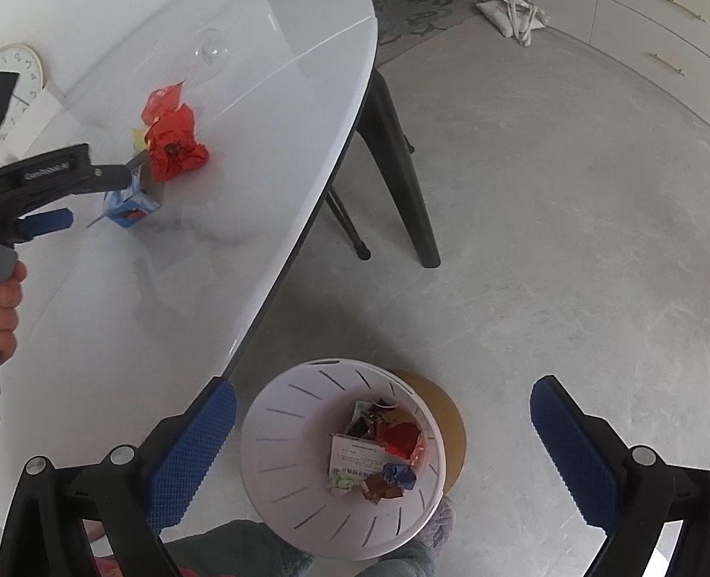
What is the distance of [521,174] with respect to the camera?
1.000 meters

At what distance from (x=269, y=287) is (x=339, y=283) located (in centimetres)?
81.6

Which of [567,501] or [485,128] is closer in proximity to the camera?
[567,501]

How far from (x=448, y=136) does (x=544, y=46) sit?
795 millimetres

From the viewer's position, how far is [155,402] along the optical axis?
0.690 ft

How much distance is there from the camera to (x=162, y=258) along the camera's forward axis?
25.3 cm

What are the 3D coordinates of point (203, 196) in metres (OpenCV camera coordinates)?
(-0.122, -0.072, 0.263)

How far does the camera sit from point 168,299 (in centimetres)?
23.6

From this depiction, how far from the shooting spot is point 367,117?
0.476 m

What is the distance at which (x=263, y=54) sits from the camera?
33.2 centimetres

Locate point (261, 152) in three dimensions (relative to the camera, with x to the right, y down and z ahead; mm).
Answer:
(-75, -107, 263)

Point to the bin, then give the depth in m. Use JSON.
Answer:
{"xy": [291, 455], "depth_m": 0.489}

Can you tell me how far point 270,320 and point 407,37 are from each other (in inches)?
57.06

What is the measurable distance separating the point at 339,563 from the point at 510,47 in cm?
202.3

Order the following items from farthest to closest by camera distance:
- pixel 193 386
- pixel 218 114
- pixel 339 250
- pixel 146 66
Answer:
pixel 339 250
pixel 146 66
pixel 218 114
pixel 193 386

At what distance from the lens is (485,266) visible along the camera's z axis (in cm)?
93.4

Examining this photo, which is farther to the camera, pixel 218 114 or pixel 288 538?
pixel 288 538

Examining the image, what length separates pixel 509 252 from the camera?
927mm
